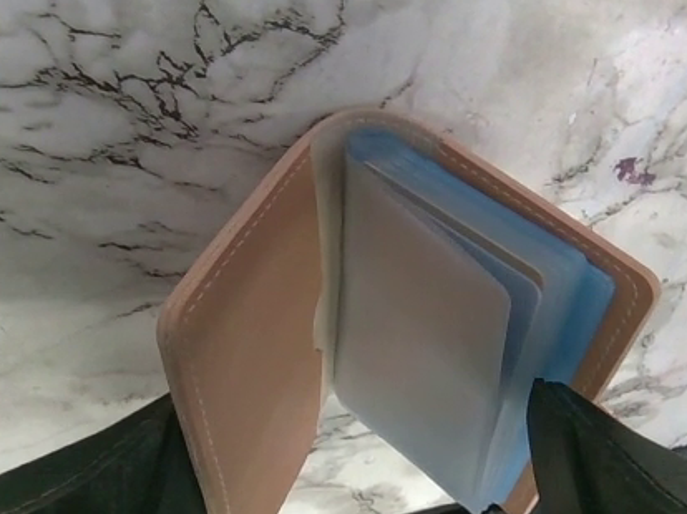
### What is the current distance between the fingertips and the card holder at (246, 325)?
0.036 m

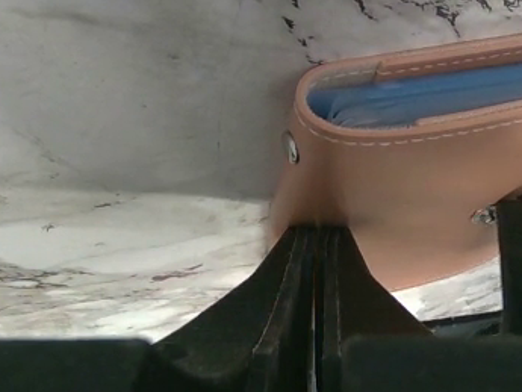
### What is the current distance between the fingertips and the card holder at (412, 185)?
0.034 m

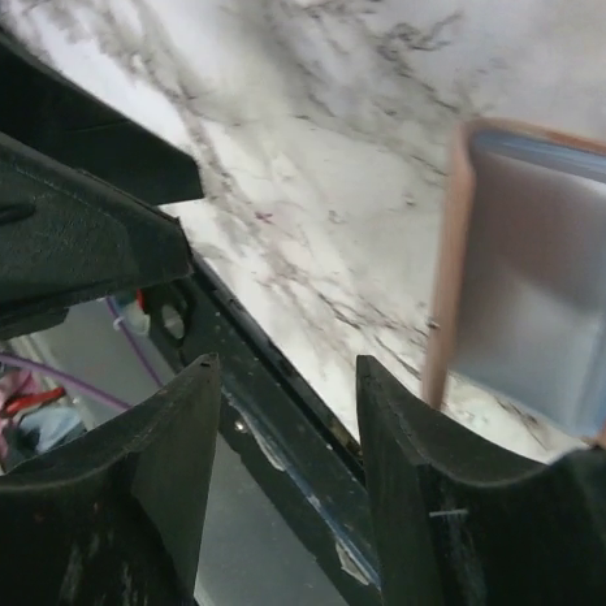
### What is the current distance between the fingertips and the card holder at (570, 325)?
0.107 m

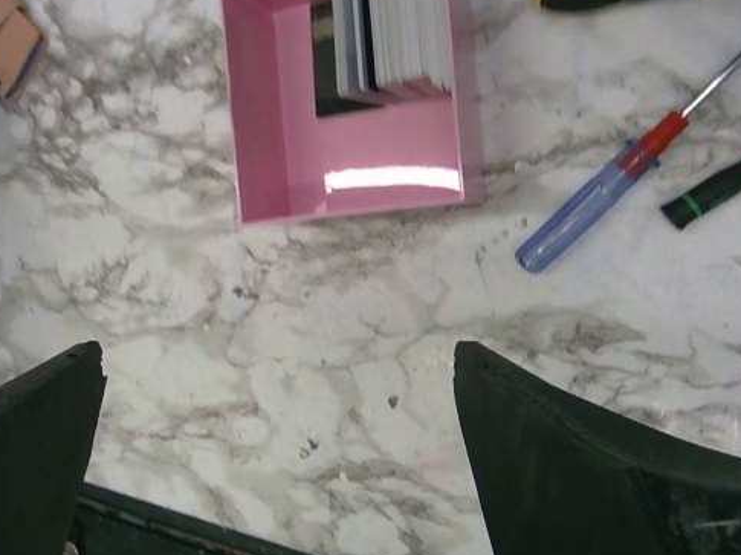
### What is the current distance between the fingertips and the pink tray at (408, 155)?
0.297 m

